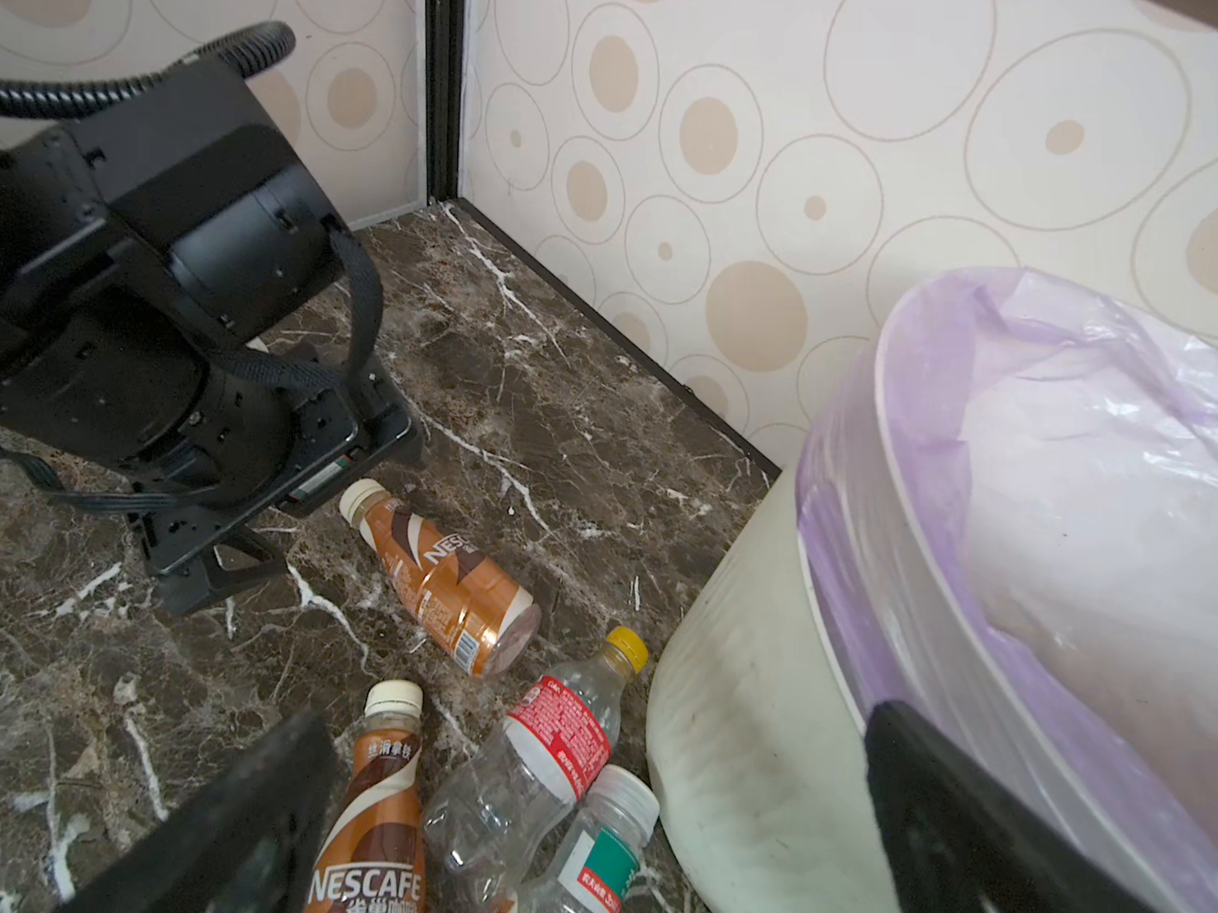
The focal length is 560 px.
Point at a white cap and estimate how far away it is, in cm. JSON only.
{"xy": [618, 785], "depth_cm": 31.6}
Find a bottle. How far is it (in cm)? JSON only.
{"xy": [475, 610], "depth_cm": 34.0}
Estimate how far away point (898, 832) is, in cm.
8.4
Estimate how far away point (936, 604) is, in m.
0.136
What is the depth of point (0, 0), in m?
0.373
